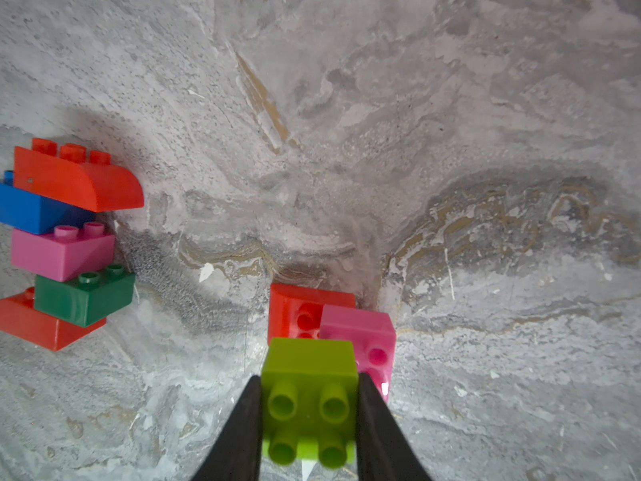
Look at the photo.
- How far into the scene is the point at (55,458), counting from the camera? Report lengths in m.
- 0.194m
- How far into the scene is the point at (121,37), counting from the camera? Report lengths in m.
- 0.144m
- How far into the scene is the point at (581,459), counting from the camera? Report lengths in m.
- 0.153m
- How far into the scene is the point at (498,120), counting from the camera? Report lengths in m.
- 0.132m
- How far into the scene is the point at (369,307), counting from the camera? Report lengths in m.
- 0.153m
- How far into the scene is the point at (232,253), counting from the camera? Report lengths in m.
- 0.156m
